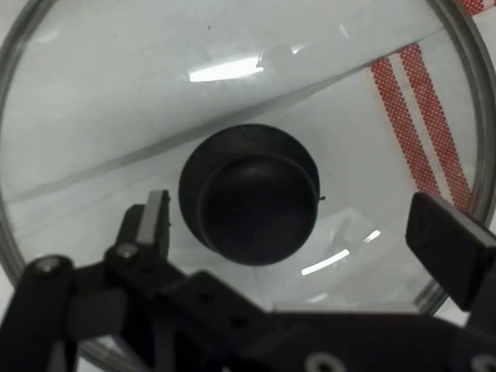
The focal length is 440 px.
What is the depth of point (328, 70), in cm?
21.4
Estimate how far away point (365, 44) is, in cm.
21.2
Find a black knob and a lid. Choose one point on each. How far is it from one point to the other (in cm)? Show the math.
Black knob: pixel (250, 184), depth ≈ 17.0 cm
Lid: pixel (183, 40), depth ≈ 20.8 cm
Gap in the image plane ≈ 7.2 cm
Depth gap = 20.8 - 17.0 = 3.8 cm
Total distance = √(gap in the image plane² + depth gap²) = √(7.2² + 3.8²) = 8.1 cm
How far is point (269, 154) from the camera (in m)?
0.173
